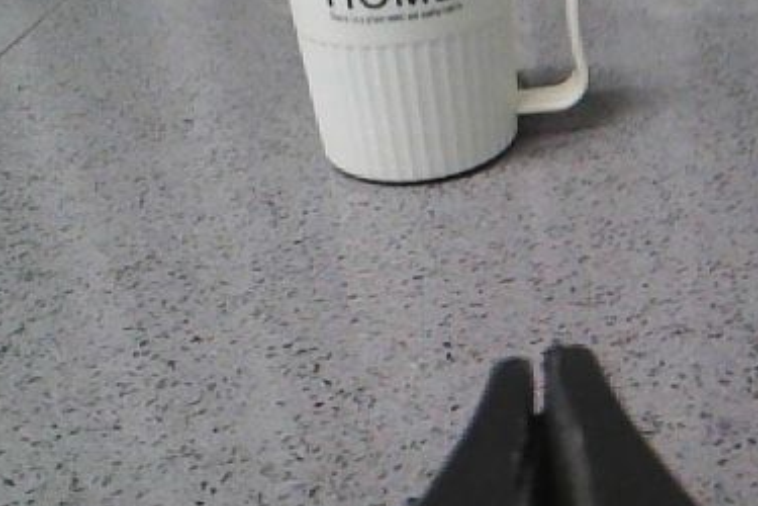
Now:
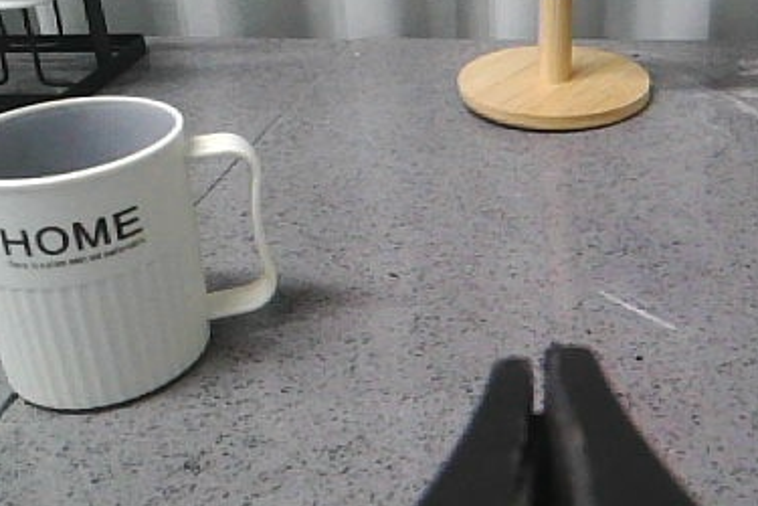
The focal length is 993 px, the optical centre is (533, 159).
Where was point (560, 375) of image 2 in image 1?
on the gripper
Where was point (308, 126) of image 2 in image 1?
[94, 10]
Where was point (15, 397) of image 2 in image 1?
out of view
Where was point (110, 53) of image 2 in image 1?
out of view
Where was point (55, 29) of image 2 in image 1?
out of view
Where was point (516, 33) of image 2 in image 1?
out of view
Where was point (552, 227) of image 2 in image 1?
hidden
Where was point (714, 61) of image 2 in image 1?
out of view
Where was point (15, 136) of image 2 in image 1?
out of view
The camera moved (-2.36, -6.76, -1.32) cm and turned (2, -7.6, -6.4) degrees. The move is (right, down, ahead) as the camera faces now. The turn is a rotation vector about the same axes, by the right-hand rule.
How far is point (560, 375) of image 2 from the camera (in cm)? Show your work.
Same point in image 1: it moves with the camera, so can't triangulate
Depth ≈ 10.8 cm
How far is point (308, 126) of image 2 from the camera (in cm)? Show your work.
Same point in image 1: (94, 10)
Lens distortion: small
Corrected for the turn = (94, 10) rotated by (-2, 7.6, 6.4) degrees = (261, 13)
Shift in y = 13 − 126 = -113 px
Pixels from centre = 13 − 159 = -146 px
Depth = (focal length × move down − pixels from centre × move ahead) ÷ shift = (993 × (-6.76) − (-146) × (-1.32)) ÷ (-113) = (-6712.68 − 192.72) ÷ (-113) = -6905.4 ÷ (-113) = 61.1 cm
